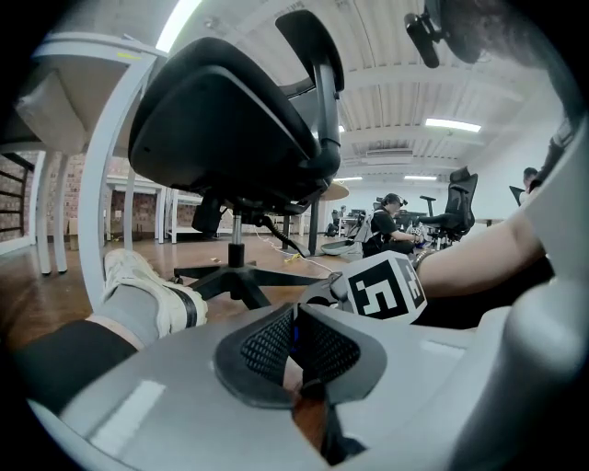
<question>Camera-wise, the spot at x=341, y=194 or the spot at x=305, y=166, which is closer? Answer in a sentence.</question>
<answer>The spot at x=305, y=166 is nearer the lens.</answer>
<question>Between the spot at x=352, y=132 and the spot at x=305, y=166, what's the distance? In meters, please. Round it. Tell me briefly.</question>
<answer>Straight line: 4.2 metres.</answer>
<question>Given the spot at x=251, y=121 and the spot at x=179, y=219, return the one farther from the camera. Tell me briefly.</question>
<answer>Looks like the spot at x=179, y=219.</answer>
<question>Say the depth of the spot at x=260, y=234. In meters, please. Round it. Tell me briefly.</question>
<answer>About 3.6 metres from the camera.</answer>
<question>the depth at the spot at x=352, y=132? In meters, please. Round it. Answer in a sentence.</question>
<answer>Its depth is about 3.1 metres.</answer>
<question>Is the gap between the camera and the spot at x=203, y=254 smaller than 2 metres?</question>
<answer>yes</answer>
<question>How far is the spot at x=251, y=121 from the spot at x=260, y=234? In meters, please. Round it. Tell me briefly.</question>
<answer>approx 3.5 metres</answer>
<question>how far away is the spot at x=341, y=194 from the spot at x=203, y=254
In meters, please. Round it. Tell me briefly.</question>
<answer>Around 1.6 metres, point to point.</answer>
